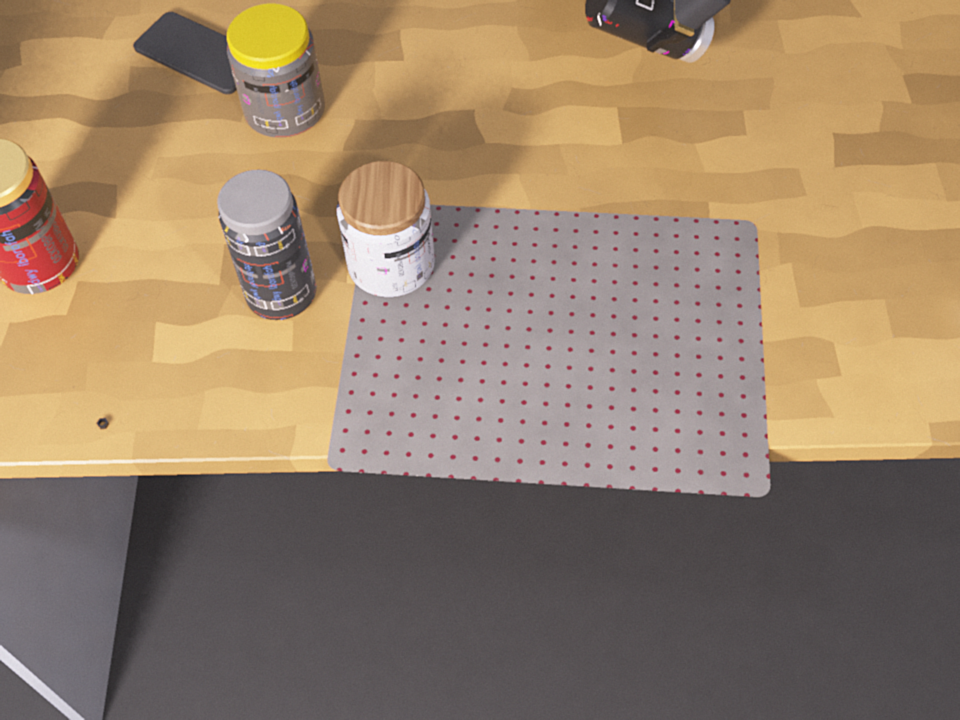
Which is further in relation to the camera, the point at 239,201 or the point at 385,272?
the point at 385,272

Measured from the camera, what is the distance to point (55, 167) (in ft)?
4.234

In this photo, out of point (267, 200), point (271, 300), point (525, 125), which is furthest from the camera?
point (525, 125)

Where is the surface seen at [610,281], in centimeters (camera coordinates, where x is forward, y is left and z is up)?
(119.8, -12.9, 7.8)

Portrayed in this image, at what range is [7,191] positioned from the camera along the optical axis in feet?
3.557

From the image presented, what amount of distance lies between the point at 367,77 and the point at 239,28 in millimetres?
171

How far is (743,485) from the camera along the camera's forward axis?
108.0cm

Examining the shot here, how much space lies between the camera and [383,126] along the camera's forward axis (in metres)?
1.311

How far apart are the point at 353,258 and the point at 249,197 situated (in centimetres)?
12.8

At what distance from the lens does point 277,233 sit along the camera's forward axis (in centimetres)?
107.1

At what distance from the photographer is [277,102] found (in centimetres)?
125.2

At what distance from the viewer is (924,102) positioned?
1.313 metres

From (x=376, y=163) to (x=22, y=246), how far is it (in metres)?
0.342

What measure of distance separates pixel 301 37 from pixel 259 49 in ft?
0.144

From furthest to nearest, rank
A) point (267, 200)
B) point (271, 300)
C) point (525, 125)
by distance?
point (525, 125)
point (271, 300)
point (267, 200)

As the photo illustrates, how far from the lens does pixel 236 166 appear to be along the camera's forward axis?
128.6cm

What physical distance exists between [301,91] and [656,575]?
1087mm

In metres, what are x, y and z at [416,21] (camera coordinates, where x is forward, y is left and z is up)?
(1.393, 0.073, 0.390)

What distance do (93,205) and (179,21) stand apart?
0.267 metres

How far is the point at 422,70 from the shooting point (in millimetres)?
1353

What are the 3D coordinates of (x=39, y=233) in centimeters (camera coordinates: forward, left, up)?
(113.9, 41.5, 11.9)

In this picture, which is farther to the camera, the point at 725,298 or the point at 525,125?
the point at 525,125
